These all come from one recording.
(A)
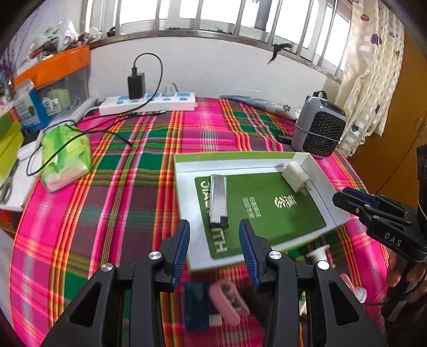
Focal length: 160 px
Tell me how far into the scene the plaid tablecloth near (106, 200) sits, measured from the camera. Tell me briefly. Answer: Maybe 18.8 centimeters.
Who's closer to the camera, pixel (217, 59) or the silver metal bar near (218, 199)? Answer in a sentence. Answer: That would be the silver metal bar near (218, 199).
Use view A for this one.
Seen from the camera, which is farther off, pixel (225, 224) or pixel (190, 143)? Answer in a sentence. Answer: Pixel (190, 143) sits farther back.
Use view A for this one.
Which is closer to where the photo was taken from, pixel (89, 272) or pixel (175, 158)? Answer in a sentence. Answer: It's pixel (89, 272).
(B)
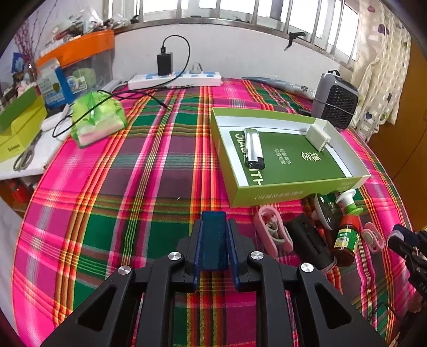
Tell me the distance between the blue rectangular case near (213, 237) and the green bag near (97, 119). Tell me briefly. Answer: Estimated: 23.3 centimeters.
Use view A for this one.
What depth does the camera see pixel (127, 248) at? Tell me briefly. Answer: About 15.4 centimeters from the camera.
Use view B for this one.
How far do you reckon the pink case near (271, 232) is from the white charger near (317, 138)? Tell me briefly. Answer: Looks like 19.9 centimeters.
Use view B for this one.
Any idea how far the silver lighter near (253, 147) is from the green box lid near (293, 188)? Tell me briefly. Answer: Looks like 8.2 centimeters.
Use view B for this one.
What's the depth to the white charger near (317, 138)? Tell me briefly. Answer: 23.3 centimeters, roughly.
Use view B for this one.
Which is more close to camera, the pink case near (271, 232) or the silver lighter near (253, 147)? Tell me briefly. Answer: The pink case.
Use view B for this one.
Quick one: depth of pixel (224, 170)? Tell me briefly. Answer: About 17.3 centimeters.
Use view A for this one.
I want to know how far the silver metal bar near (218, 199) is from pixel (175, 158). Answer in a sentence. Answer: That's roughly 7.8 centimeters.
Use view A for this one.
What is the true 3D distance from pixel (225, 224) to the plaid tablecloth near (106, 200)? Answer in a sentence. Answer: They're about 15.9 centimeters apart.
